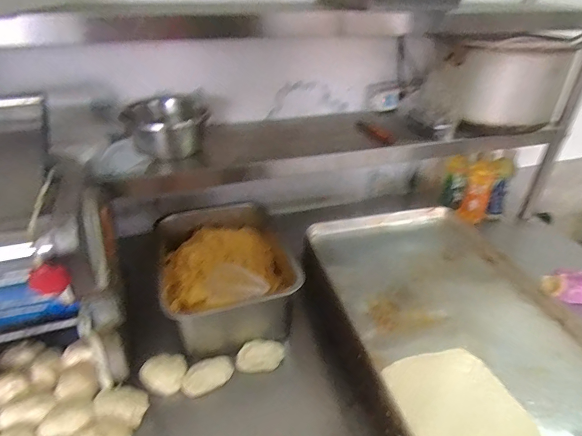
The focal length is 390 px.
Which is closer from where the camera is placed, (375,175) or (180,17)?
(180,17)

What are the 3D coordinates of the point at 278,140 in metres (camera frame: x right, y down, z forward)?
(-0.034, -0.213, 1.085)

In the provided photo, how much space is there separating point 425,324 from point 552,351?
214mm

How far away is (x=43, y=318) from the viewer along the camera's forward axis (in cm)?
67.4

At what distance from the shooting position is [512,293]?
77.8 cm

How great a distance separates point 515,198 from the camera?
1193 millimetres

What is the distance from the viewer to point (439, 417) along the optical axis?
54.5cm

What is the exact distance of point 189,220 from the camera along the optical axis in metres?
0.96

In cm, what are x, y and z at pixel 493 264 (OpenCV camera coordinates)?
(44.4, 10.3, 84.5)

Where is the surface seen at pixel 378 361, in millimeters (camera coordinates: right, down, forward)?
(144, 234, 630)

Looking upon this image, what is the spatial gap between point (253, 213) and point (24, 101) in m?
0.54

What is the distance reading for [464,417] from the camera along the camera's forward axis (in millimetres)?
546

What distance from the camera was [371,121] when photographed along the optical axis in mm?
1131

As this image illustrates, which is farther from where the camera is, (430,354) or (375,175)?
(375,175)

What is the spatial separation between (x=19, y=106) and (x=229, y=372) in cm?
58.9

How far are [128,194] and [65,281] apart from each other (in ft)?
0.96

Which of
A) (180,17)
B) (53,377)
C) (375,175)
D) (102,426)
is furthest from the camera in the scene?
(375,175)

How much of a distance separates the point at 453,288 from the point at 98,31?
815 millimetres

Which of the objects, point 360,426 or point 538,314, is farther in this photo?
point 538,314

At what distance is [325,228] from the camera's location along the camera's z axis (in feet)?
3.18

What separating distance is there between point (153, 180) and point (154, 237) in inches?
5.65

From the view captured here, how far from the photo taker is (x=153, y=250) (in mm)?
897

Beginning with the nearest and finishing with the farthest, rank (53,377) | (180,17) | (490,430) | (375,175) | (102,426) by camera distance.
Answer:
(490,430) < (102,426) < (53,377) < (180,17) < (375,175)
